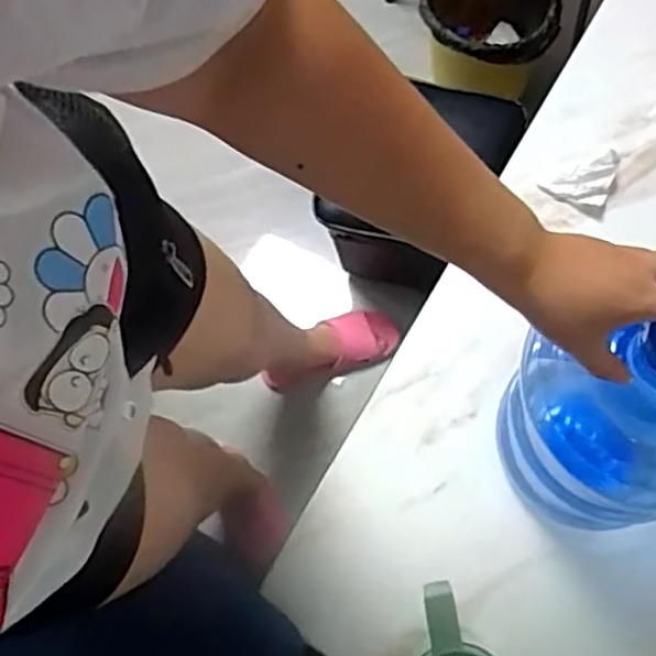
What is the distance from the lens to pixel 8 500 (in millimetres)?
283

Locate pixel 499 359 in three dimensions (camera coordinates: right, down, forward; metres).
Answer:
(0.199, 0.034, 0.828)

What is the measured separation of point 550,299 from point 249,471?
92.8cm

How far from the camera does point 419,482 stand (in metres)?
0.82

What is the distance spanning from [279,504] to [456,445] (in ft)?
1.78

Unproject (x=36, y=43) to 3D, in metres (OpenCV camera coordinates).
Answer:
(-0.084, -0.084, 0.220)

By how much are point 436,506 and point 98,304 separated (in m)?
0.60

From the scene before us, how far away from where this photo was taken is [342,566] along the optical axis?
0.81m

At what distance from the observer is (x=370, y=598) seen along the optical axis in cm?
79.5

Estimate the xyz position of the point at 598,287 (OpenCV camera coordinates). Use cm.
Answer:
(16.0, -2.4, 41.5)

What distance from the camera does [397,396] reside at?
850 mm

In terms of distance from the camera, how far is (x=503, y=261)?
0.40 meters

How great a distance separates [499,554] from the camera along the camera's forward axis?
2.549ft

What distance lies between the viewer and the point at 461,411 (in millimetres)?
822

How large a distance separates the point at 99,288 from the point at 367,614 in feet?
2.00

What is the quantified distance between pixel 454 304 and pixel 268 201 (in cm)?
73.0

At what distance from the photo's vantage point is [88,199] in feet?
0.90

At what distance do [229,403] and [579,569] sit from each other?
73.1 cm
